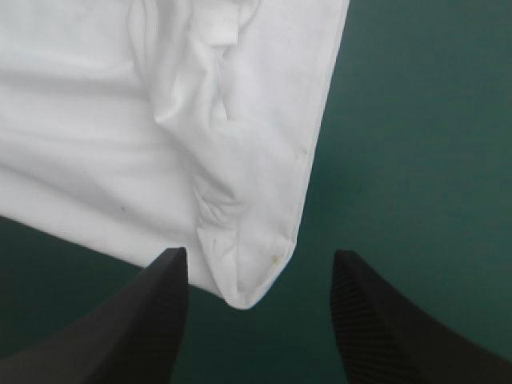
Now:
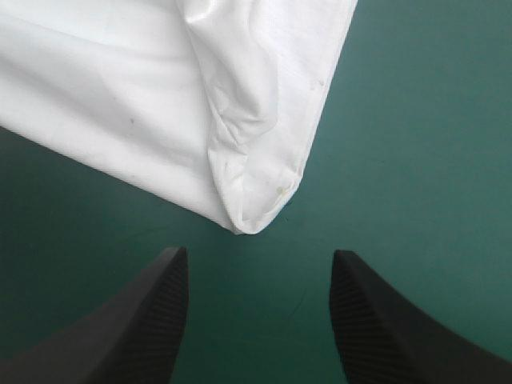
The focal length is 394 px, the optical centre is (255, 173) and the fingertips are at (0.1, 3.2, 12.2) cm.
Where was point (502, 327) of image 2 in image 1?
out of view
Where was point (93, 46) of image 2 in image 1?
[81, 145]
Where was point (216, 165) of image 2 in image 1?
[205, 242]
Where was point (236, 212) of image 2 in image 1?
[228, 288]
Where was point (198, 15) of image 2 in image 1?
[166, 114]
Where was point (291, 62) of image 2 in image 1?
[272, 133]
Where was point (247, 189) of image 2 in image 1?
[242, 259]
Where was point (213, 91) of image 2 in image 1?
[192, 177]
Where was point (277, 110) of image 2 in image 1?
[259, 184]
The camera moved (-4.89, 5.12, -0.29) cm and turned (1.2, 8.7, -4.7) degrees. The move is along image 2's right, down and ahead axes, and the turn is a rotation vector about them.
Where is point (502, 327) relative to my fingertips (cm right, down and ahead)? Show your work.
Same point in image 1: out of view, so can't triangulate
Depth by eye ≈ 28.3 cm
Right of the camera ≈ 17.5 cm
Down from the camera ≈ 11.0 cm
Offset = (right, down, depth) - fingertips = (17.5, 11.0, 28.3) - (0.1, 3.2, 12.2) = (17.4, 7.8, 16.1) cm
Would the fingertips close on that exact spot? no
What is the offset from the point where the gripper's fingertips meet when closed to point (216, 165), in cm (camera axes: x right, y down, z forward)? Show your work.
Same point in image 1: (205, 242)
Lens distortion: small
Without the rotation = (205, 242) rotated by (-1.2, -8.7, 4.7) degrees = (136, 246)
Parallax in y = 246 - 165 = 81 px
Pixels from centre = 246 - 173 = 73 px
Depth = (focal length · move down - pixels from centre · move ahead) / parallax = (394 · 5.12 - 73 · (-0.29)) / 81 = (2017.28 - (-21.17)) / 81 = 2038.45 / 81 = 25.2 cm
Right of the camera = (x - centre x) · depth / focal length = (216 - 255) · 25.2 / 394 = -2.5 cm
Down from the camera = (y - centre y) · depth / focal length = (165 - 173) · 25.2 / 394 = -0.5 cm
Offset = (right, down, depth) - fingertips = (-2.5, -0.5, 25.2) - (0.1, 3.2, 12.2) = (-2.6, -3.7, 13.0) cm
Would the fingertips close on that exact spot? no
